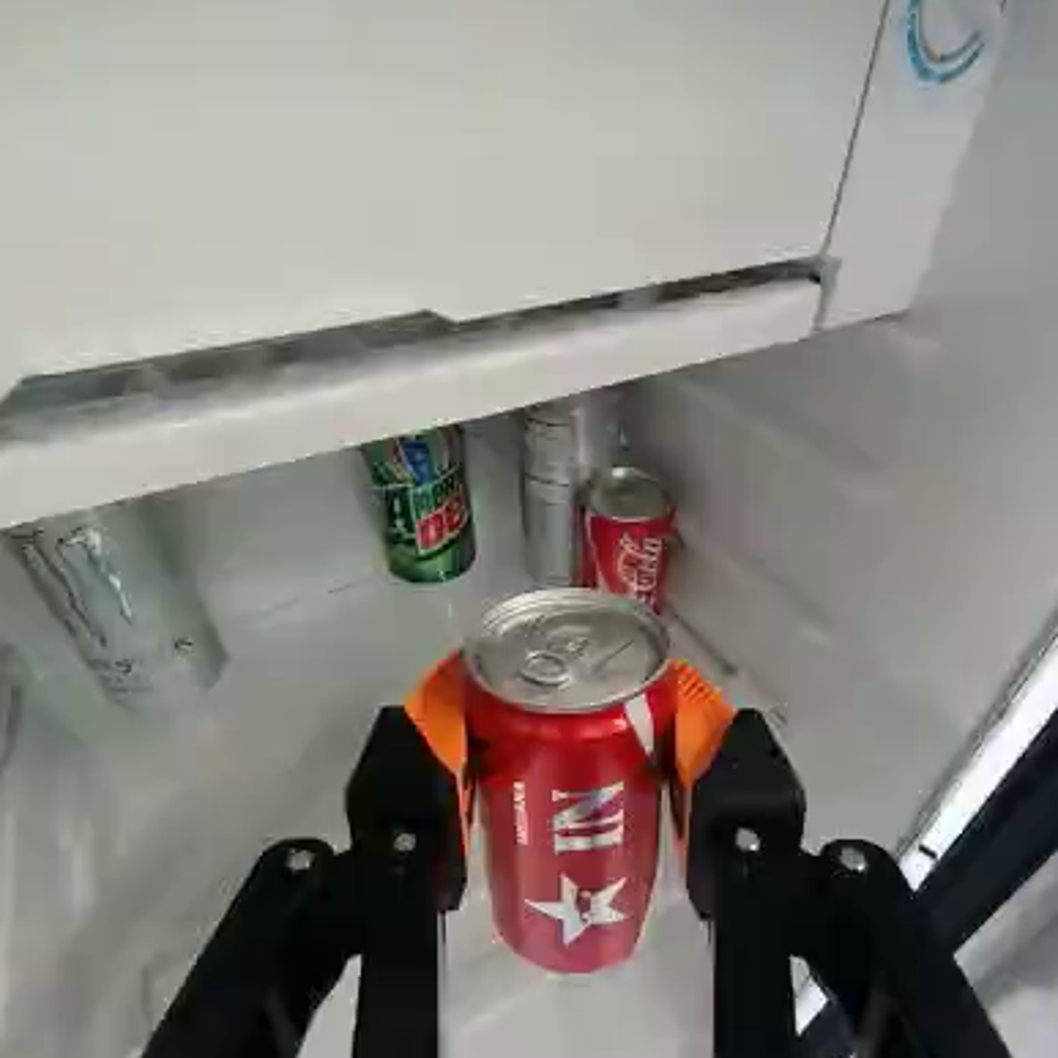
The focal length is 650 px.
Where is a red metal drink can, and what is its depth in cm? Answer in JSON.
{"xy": [575, 854], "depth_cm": 16.8}
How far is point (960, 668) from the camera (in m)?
0.27
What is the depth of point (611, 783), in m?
0.16
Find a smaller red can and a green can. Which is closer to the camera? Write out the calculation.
Smaller red can: at (630, 542), depth ≈ 37.3 cm
Green can: at (416, 504), depth ≈ 41.5 cm
Compare the depths: 37.3 < 41.5
Closer to the camera: smaller red can
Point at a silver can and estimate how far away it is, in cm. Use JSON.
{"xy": [113, 600], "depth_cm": 32.4}
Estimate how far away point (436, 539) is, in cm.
43.5
